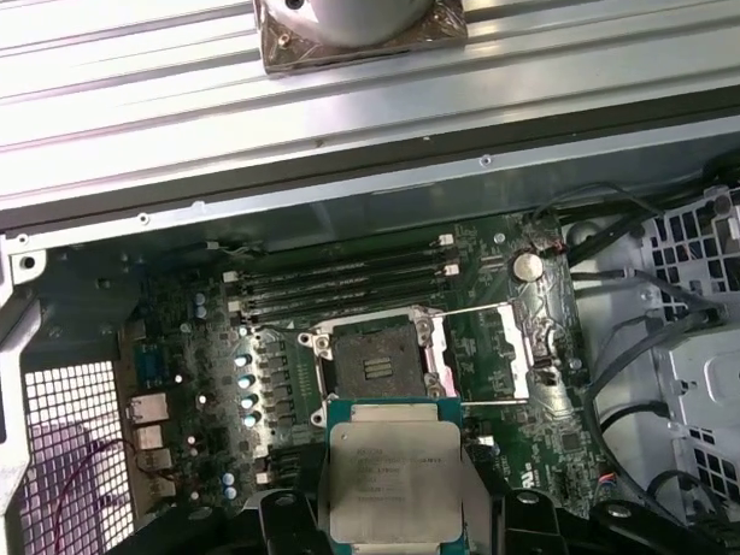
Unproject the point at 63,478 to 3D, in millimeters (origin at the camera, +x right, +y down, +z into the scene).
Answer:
(-154, 101, 235)

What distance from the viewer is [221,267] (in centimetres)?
33.7

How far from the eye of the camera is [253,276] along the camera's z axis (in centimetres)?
33.3

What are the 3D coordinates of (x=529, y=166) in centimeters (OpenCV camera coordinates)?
(6.4, -4.5, 19.3)

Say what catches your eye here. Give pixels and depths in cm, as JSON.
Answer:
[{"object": "pale silver square cpu", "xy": [394, 478], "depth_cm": 15.3}]

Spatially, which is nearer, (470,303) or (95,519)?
(95,519)

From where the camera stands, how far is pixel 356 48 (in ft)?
1.194

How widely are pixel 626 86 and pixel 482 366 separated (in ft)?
0.797

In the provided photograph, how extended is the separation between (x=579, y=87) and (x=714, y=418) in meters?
0.251

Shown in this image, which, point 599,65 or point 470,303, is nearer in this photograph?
point 470,303

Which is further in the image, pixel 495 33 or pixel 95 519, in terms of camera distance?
pixel 495 33

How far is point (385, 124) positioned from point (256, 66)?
0.113 m

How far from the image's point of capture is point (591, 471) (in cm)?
32.2

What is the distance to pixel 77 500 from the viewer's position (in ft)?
0.797

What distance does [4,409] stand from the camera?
0.200 m

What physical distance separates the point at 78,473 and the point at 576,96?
1.350ft

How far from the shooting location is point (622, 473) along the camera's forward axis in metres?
0.311

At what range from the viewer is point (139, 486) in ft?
0.976
